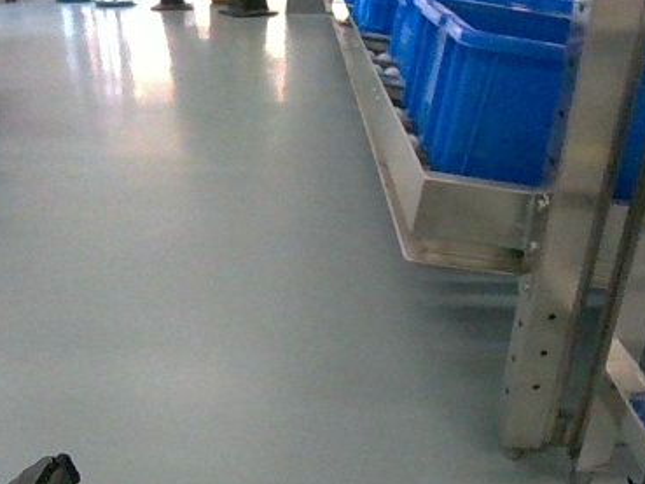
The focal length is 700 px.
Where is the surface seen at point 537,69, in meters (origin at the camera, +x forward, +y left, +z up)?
(0.778, -0.227, 0.182)

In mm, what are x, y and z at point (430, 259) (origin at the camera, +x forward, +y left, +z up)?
(844, -128, -22)

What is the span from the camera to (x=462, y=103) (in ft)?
2.672

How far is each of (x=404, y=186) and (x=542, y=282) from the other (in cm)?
20.6

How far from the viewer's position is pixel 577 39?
2.276ft

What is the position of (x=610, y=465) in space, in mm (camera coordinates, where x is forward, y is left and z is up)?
(903, -375, -292)

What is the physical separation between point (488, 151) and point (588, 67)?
0.162 meters

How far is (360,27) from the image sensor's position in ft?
5.433

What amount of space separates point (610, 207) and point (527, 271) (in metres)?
0.111

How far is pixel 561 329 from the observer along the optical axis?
80.4cm

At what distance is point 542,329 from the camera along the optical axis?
80.6cm

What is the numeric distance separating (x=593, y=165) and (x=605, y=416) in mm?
288

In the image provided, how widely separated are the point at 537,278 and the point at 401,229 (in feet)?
0.607

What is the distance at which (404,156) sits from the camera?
90.7 cm

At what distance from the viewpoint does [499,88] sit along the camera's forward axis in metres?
0.792

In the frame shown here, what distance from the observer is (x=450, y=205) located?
2.623 ft

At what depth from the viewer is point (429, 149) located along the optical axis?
2.957 feet
